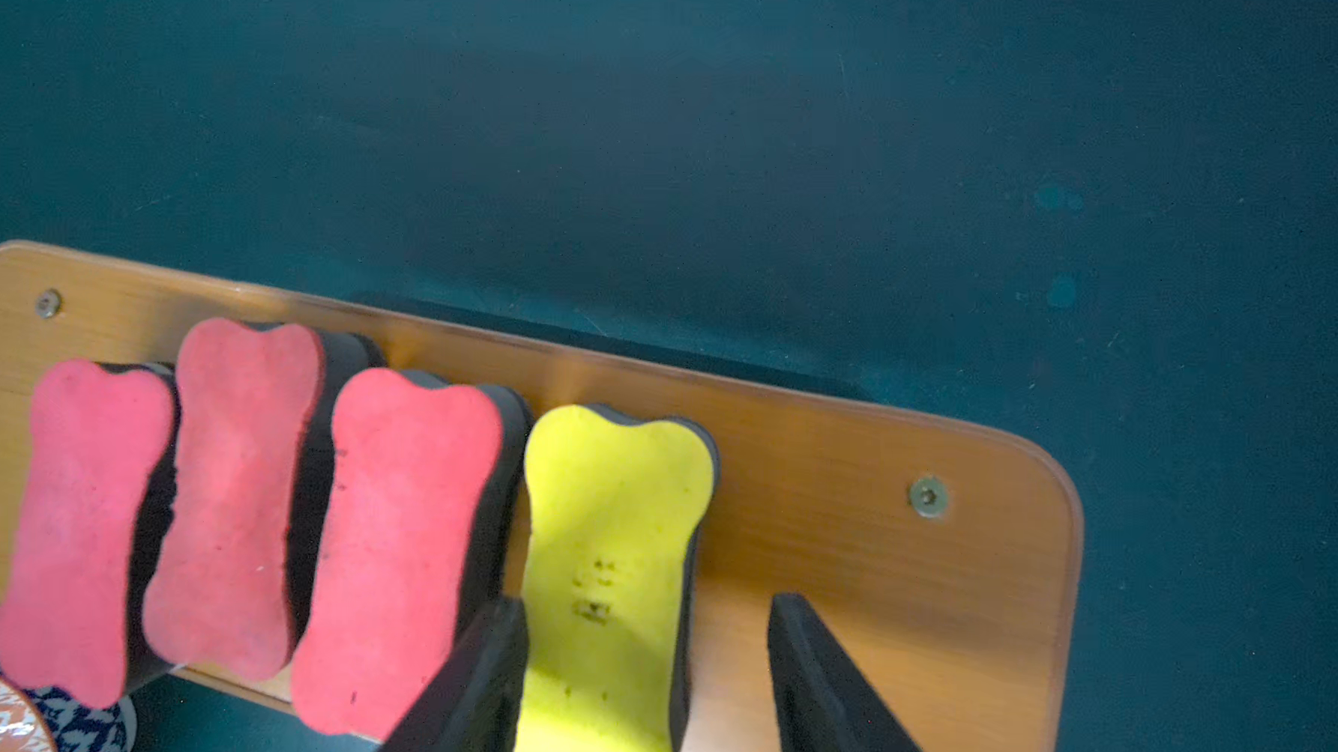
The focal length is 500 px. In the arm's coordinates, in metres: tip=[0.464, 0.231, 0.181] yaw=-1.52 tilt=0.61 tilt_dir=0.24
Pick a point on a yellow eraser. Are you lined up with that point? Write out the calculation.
Yellow eraser: at (609, 530)
Where the gripper would land if it went straight down: (656, 637)
Gap right in the picture ≈ -0.009 m
Gap up in the picture ≈ 0.018 m
Picture right, in the arm's axes = (cos(yaw), sin(yaw)) = (cos(-1.52), sin(-1.52)) = (0.051, -0.999)
Picture up, in the arm's axes = (-sin(yaw), cos(yaw)) = (0.999, 0.051)
Move = gap right × picture right + gap up × picture up = -0.009 × (0.051, -0.999) + 0.018 × (0.999, 0.051) = (0.018, 0.010) m
Target = tip + move = (0.464, 0.231) + (0.018, 0.010) = (0.482, 0.241) m
Distance to move = √(0.018² + 0.010²) = 0.021 m
Lined up (within 0.02 m)? 0.021 ≥ 0.02, so no
